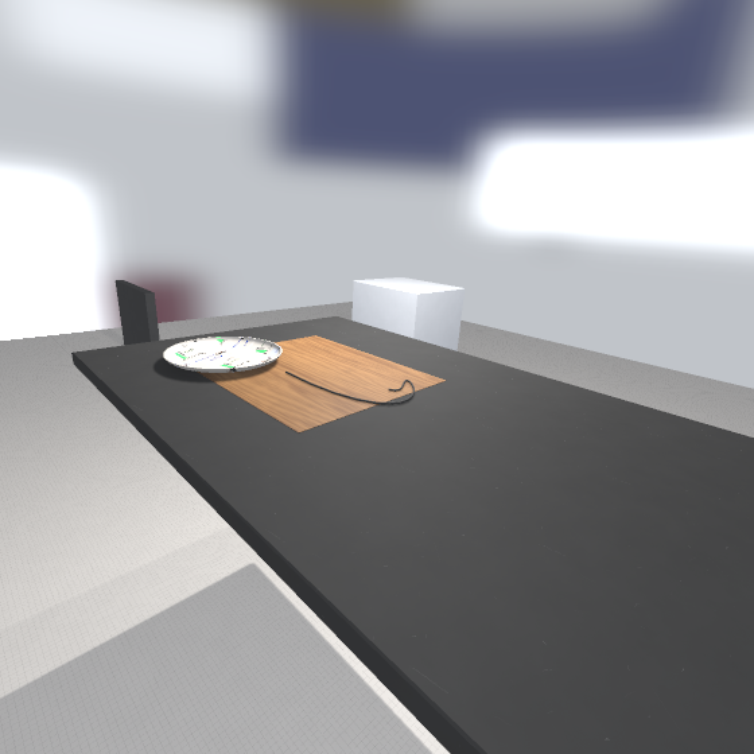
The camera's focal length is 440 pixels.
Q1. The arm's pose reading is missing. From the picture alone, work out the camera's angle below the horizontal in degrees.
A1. 20°

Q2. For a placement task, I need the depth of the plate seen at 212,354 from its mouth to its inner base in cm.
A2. 1.8 cm

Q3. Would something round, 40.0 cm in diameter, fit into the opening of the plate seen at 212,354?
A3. No

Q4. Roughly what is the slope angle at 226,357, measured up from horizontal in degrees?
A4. 0°

